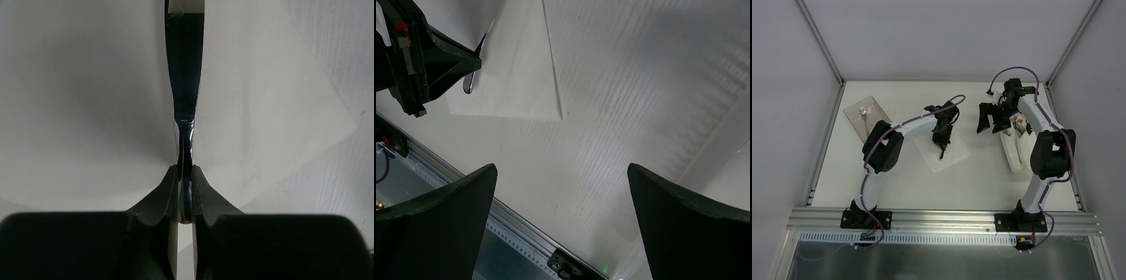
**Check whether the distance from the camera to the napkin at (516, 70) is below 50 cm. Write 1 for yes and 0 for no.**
1

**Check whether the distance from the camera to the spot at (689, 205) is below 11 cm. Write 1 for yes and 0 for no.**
1

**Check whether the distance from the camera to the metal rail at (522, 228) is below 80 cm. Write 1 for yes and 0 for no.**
1

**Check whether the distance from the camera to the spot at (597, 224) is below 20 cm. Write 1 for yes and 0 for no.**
0

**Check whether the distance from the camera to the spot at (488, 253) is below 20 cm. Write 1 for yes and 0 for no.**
0

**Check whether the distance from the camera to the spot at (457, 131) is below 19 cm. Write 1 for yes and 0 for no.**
0

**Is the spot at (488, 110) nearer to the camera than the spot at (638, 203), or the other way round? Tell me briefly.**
The spot at (638, 203) is nearer the lens.

